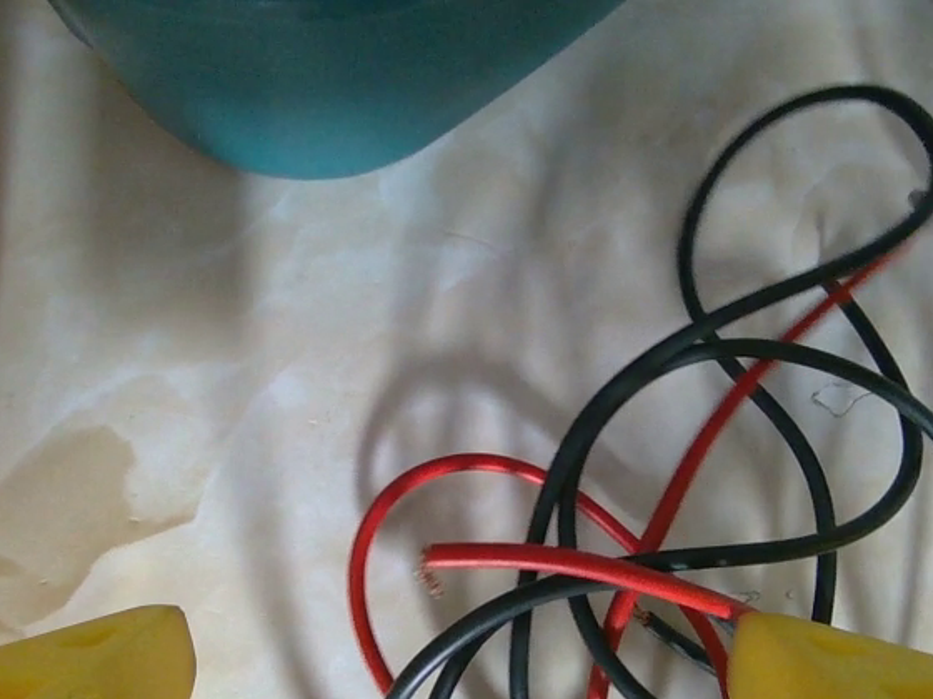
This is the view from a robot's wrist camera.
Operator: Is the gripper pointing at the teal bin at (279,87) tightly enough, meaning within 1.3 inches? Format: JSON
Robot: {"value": false}
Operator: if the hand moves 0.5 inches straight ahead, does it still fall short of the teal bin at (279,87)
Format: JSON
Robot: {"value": true}
